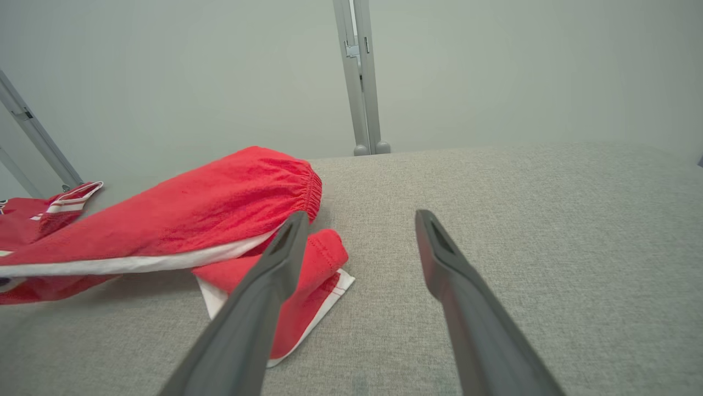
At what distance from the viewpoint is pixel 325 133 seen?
0.73 m

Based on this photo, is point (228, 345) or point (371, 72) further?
point (371, 72)

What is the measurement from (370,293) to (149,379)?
0.17 meters

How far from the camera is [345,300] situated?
0.21 meters

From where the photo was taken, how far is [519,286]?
196mm

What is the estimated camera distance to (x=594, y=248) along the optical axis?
8.50 inches

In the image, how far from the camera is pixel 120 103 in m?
0.73

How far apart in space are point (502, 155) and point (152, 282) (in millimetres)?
430

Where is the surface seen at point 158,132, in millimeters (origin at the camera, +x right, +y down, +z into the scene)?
(-549, -188, 767)

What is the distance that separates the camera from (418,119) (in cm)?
69.9

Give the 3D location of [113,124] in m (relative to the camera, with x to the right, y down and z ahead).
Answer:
(-0.687, -0.214, 0.765)

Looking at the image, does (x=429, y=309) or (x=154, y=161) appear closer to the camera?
(x=429, y=309)

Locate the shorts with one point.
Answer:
(192, 209)

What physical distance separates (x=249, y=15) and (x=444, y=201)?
23.65 inches

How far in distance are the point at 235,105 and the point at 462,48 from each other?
56.8 cm

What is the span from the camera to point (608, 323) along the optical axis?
16.7 cm

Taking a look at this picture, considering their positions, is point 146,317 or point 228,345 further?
point 146,317

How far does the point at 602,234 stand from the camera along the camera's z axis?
0.746 ft
